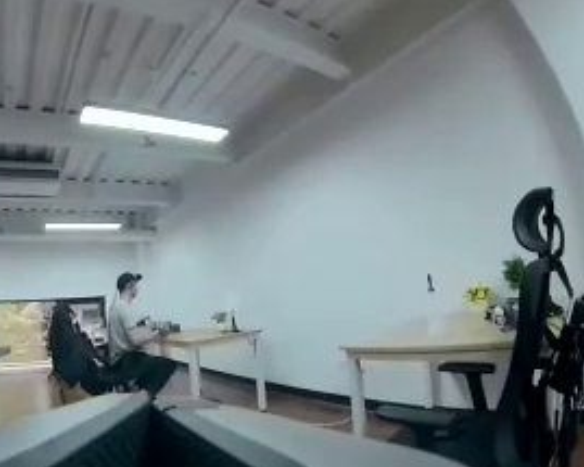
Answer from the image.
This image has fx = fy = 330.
1. How far is the spot at pixel [27, 250] from me, looking through this camera?
a. 13 feet b. 34 feet c. 21 feet
a
2. How far does the spot at pixel [448, 127] lie from the point of view of this shot?
a. 16 feet b. 8 feet
b
3. distance from the spot at pixel [20, 244] to the spot at pixel [448, 127]?
a. 31 feet b. 18 feet
b
4. Range to the spot at pixel [309, 240]?
a. 5 feet b. 3 feet c. 10 feet
c
5. Is the spot at pixel [72, 350] at less than 10 feet from the camera?
a. Yes b. No
a
6. How far away does the spot at pixel [20, 244] sit from the point where this was shot?
a. 13 feet b. 3 feet c. 8 feet d. 5 feet
a
